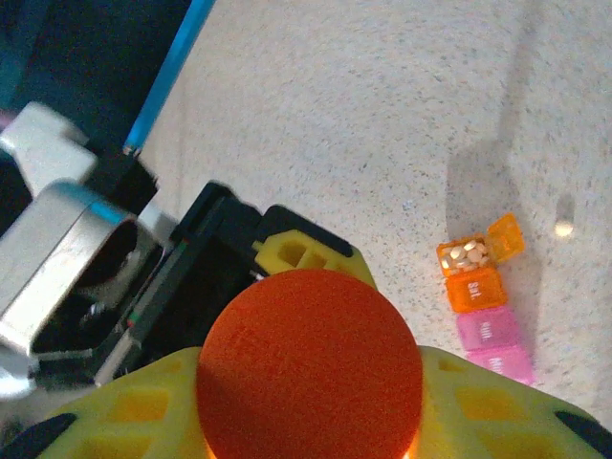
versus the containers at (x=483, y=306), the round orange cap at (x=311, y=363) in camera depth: closer
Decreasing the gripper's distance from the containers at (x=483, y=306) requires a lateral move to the right.
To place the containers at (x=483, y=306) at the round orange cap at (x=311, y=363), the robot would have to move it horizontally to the left in the image.
